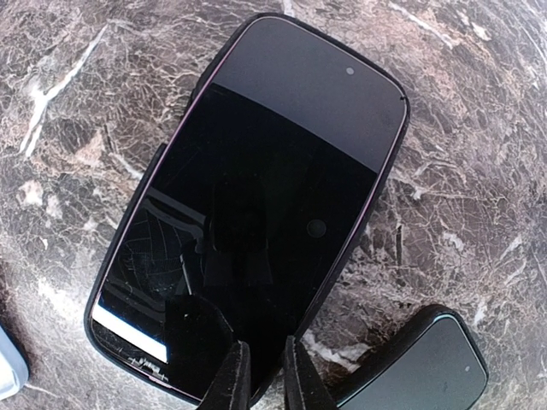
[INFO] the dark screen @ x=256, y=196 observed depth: 9.4 centimeters
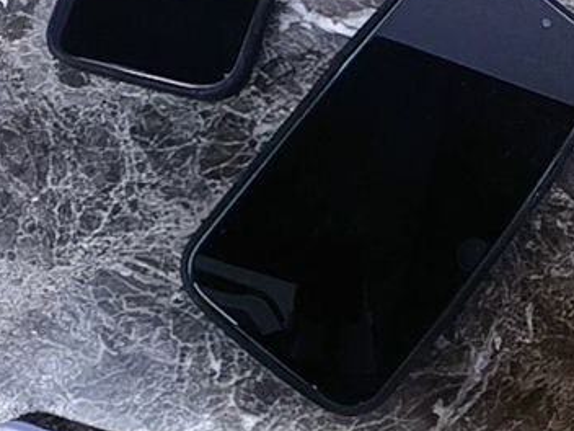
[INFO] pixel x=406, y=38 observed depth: 16.7 centimeters
